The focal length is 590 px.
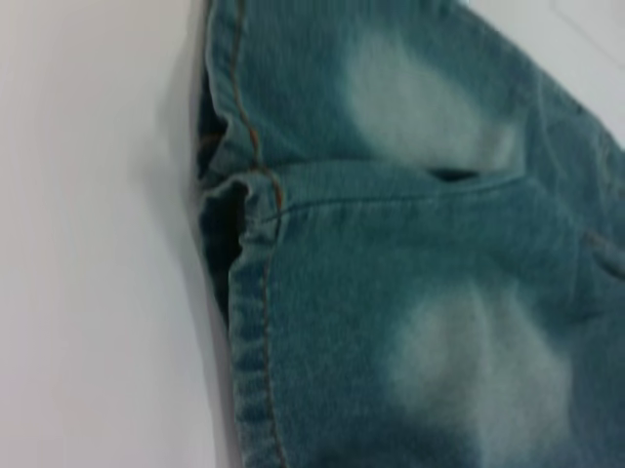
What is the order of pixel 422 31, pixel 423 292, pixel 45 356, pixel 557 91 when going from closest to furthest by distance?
pixel 45 356
pixel 423 292
pixel 422 31
pixel 557 91

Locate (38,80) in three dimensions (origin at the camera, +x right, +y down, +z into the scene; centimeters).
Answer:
(-8.4, -5.0, 19.0)

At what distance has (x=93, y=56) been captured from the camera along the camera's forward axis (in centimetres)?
20.6

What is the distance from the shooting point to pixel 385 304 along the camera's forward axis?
0.272 metres

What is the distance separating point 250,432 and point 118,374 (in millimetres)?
51

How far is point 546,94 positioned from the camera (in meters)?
0.463

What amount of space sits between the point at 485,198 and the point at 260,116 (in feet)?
0.410

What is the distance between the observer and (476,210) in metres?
0.297

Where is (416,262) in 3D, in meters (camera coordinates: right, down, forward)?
(0.055, 0.013, 0.295)

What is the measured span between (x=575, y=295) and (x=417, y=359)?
166mm

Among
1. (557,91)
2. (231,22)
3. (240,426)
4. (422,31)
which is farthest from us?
(557,91)

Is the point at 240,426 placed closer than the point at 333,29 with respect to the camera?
Yes

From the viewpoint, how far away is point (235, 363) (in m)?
0.208

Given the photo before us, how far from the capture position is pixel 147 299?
0.640 feet

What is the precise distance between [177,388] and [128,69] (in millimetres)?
113

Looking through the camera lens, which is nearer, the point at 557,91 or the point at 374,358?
the point at 374,358

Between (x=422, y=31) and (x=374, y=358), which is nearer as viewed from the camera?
(x=374, y=358)

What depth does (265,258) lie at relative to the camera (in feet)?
0.699

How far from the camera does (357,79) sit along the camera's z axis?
1.016 feet

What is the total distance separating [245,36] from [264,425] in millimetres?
159

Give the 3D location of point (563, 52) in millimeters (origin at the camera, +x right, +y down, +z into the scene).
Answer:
(237, -170, 551)

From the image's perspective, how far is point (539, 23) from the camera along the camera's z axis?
52.8 cm
